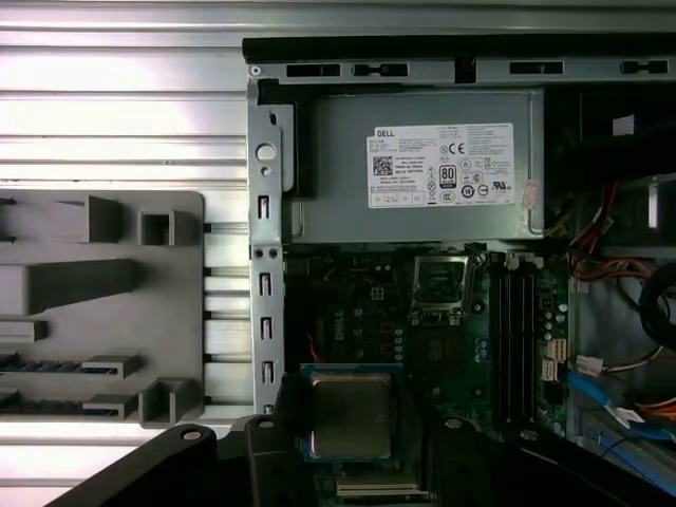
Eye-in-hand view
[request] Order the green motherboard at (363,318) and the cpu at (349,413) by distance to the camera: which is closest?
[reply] the cpu
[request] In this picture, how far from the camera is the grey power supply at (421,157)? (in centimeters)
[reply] roughly 22.0 cm
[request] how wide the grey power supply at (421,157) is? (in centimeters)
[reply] roughly 7.7 cm
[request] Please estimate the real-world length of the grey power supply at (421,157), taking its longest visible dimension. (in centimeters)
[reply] roughly 11.8 cm
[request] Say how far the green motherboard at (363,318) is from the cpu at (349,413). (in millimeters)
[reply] roughly 214 mm
